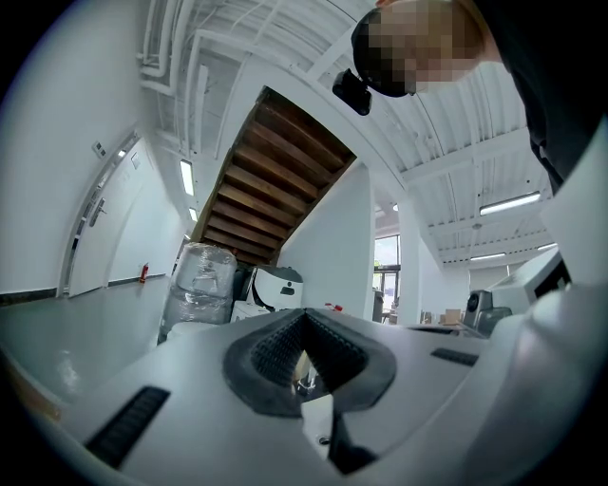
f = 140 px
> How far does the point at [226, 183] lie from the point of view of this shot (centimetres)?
Looks like 158.9 cm.
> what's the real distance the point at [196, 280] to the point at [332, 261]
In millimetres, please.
That's roughly 1250 mm.
